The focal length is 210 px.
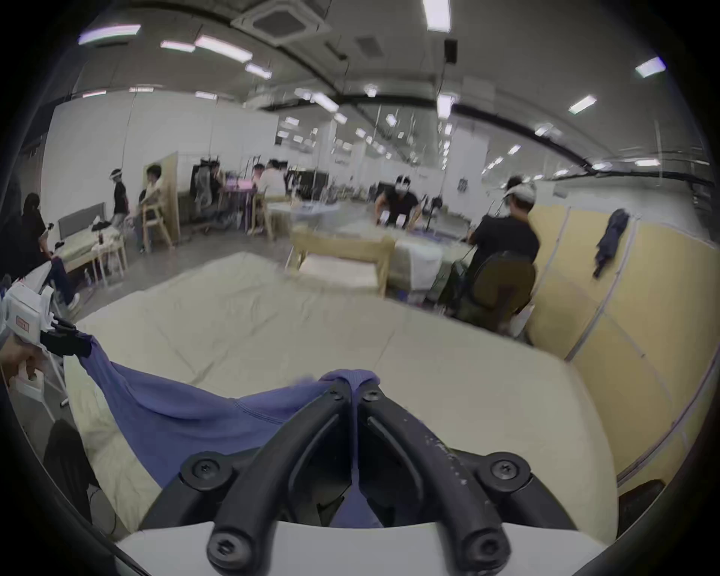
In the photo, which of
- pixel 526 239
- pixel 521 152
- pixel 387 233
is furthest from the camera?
pixel 521 152

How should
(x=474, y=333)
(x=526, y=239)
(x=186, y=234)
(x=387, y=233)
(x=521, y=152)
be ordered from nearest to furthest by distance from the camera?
1. (x=474, y=333)
2. (x=526, y=239)
3. (x=387, y=233)
4. (x=186, y=234)
5. (x=521, y=152)

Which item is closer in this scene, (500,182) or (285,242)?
(285,242)

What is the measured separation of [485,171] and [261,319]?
6819mm

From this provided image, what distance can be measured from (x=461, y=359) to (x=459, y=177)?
6.08 meters

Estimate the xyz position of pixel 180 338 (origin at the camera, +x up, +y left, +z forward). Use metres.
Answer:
(-0.158, 0.567, 0.501)

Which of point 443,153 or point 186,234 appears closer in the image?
point 186,234

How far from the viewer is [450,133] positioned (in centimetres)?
487.7

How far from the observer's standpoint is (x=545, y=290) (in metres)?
1.54

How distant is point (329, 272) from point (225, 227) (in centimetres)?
325.4

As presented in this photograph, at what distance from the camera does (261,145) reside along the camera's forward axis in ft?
15.97

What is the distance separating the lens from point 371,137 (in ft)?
18.73

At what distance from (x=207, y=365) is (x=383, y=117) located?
7.51 m

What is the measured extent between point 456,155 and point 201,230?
6.46 meters

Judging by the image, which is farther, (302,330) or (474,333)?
(474,333)

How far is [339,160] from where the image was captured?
6.22 meters

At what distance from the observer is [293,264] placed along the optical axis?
3.782 ft

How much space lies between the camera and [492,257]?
1.06 m

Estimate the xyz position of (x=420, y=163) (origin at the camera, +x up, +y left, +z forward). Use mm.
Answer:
(3805, -1834, 5587)

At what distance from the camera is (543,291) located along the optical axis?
1587mm

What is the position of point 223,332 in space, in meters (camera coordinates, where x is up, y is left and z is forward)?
(-0.141, 0.438, 0.583)

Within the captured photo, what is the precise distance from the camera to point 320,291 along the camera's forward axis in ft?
3.03

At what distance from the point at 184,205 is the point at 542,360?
5.46 metres
